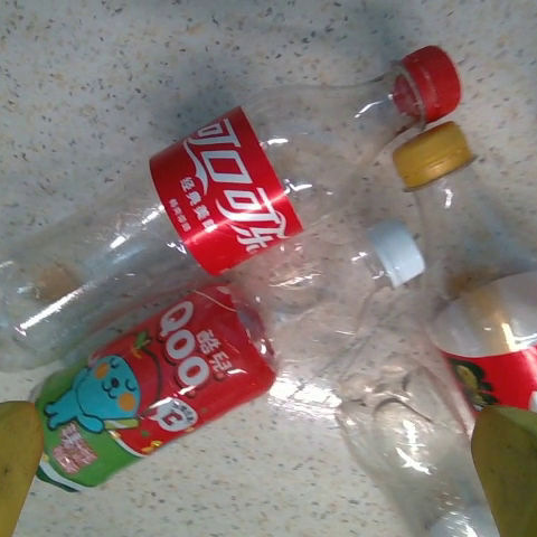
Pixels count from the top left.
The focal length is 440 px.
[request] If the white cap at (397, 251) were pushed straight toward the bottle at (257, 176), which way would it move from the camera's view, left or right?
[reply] left
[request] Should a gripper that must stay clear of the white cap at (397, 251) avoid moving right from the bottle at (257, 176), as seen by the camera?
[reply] yes
